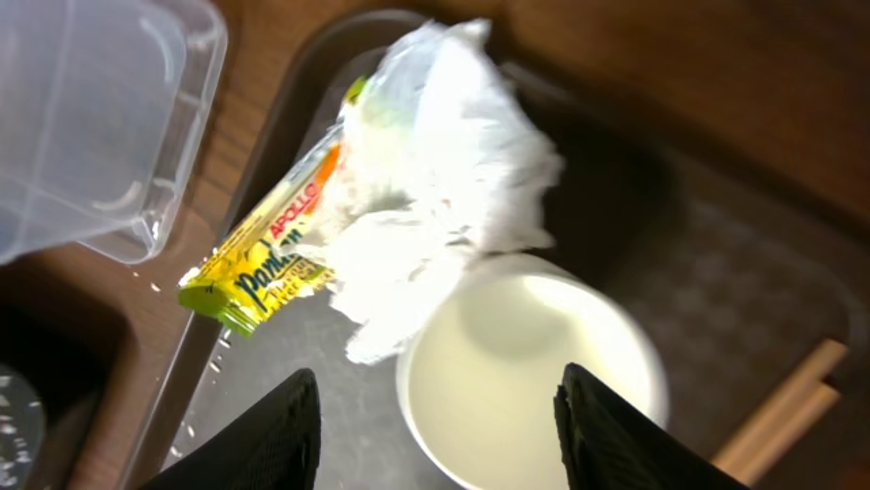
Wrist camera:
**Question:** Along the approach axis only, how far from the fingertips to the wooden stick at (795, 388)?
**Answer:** 8.8 centimeters

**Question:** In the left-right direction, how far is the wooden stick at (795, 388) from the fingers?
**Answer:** 17.1 centimeters right

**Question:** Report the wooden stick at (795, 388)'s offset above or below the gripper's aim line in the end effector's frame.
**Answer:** 7.6 centimeters down

